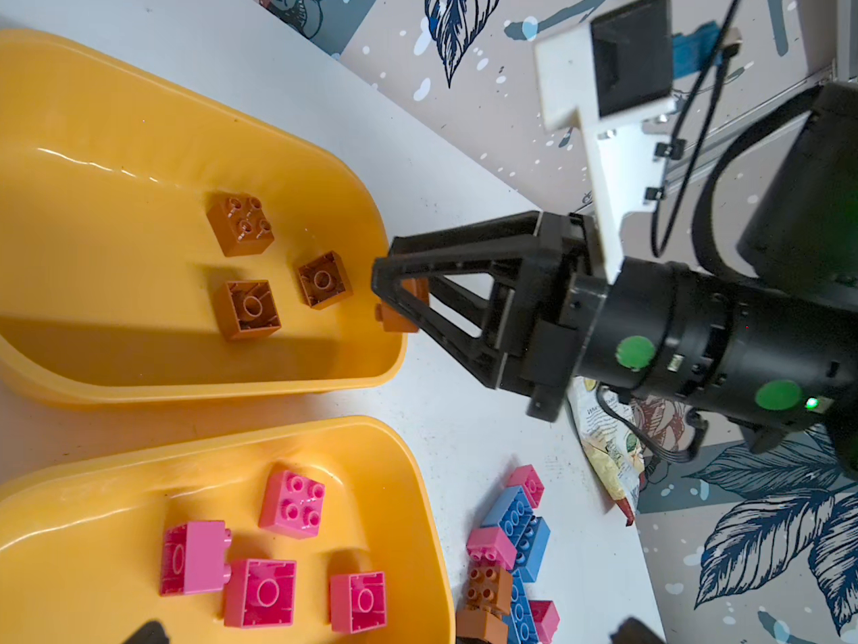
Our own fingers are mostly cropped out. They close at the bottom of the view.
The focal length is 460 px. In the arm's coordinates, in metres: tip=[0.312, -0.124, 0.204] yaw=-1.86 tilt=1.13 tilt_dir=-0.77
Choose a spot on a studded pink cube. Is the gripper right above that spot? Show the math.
Studded pink cube: at (294, 496)
Going straight down, the gripper lands at: (110, 632)
Error right in the image ≈ 0.079 m
Error up in the image ≈ 0.070 m
Image right, in the arm's axes = (cos(yaw), sin(yaw)) = (cos(-1.86), sin(-1.86)) = (-0.285, -0.958)
Image up, in the arm's axes = (-sin(yaw), cos(yaw)) = (0.958, -0.285)
Move = error right * image right + error up * image up = 0.079 * (-0.285, -0.958) + 0.070 * (0.958, -0.285) = (0.045, -0.096) m
Goal = tip + move = (0.312, -0.124) + (0.045, -0.096) = (0.357, -0.220) m
Length of the move = sqrt(0.045^2 + (-0.096)^2) = 0.106 m
Lined up (within 0.02 m)? 0.106 >= 0.02, so no
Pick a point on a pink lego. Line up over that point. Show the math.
Pink lego: at (196, 544)
Going straight down, the gripper lands at: (110, 632)
Error right in the image ≈ 0.019 m
Error up in the image ≈ 0.036 m
Image right, in the arm's axes = (cos(yaw), sin(yaw)) = (cos(-1.86), sin(-1.86)) = (-0.285, -0.958)
Image up, in the arm's axes = (-sin(yaw), cos(yaw)) = (0.958, -0.285)
Move = error right * image right + error up * image up = 0.019 * (-0.285, -0.958) + 0.036 * (0.958, -0.285) = (0.029, -0.028) m
Goal = tip + move = (0.312, -0.124) + (0.029, -0.028) = (0.341, -0.152) m
Length of the move = sqrt(0.029^2 + (-0.028)^2) = 0.040 m
Lined up already (within 0.02 m)? 0.040 >= 0.02, so no
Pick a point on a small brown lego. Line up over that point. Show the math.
Small brown lego: at (236, 217)
Going straight down, the gripper lands at: (110, 632)
Error right in the image ≈ 0.011 m
Error up in the image ≈ 0.233 m
Image right, in the arm's axes = (cos(yaw), sin(yaw)) = (cos(-1.86), sin(-1.86)) = (-0.285, -0.958)
Image up, in the arm's axes = (-sin(yaw), cos(yaw)) = (0.958, -0.285)
Move = error right * image right + error up * image up = 0.011 * (-0.285, -0.958) + 0.233 * (0.958, -0.285) = (0.220, -0.077) m
Goal = tip + move = (0.312, -0.124) + (0.220, -0.077) = (0.532, -0.201) m
Length of the move = sqrt(0.220^2 + (-0.077)^2) = 0.233 m
Lined up already (within 0.02 m)? 0.233 >= 0.02, so no
